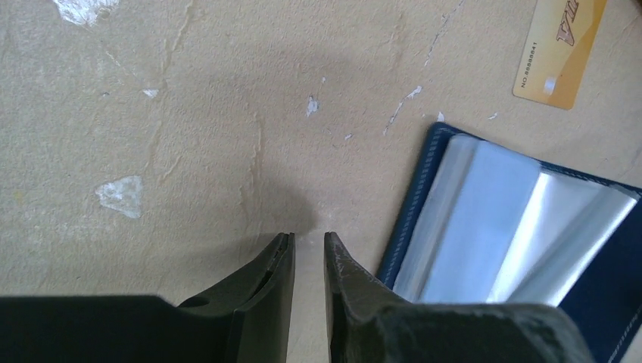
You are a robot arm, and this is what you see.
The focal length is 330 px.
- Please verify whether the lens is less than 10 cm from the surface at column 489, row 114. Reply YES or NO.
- NO
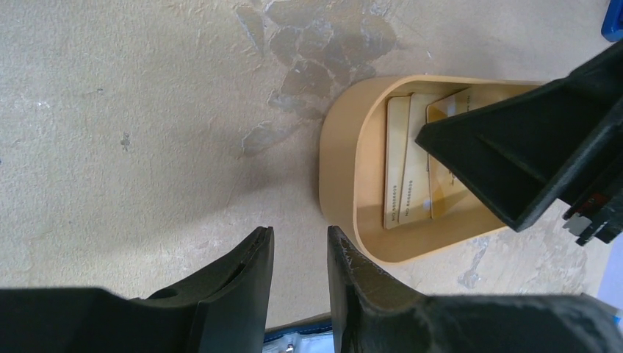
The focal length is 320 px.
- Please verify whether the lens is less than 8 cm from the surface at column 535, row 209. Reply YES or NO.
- NO
